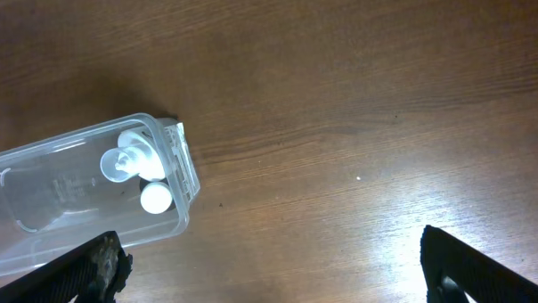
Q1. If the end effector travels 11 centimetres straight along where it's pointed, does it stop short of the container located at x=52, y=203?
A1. Yes.

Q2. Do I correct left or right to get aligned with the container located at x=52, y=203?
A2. Should be left.

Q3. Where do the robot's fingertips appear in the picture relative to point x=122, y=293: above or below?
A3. In the picture, the robot's fingertips are above point x=122, y=293.

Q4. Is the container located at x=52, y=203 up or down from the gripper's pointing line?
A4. Move down.

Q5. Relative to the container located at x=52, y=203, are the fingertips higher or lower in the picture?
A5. In the picture, the fingertips appear lower than the container located at x=52, y=203.

